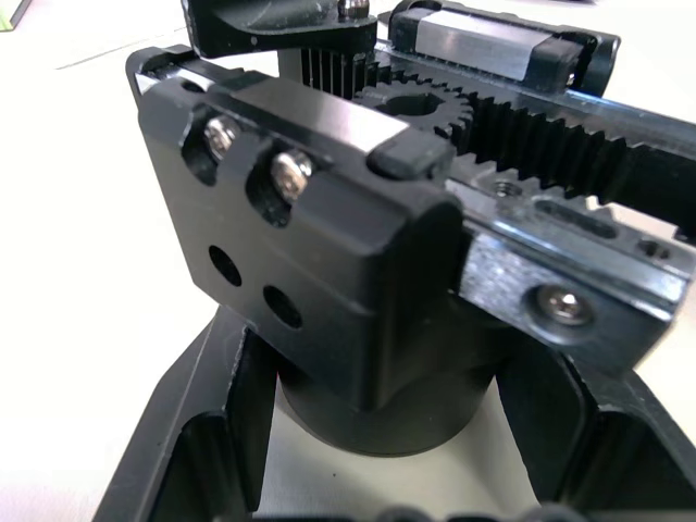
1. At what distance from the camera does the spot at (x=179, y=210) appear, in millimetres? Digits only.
61
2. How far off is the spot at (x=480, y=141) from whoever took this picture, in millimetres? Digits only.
63
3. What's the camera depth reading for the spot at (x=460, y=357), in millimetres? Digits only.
63
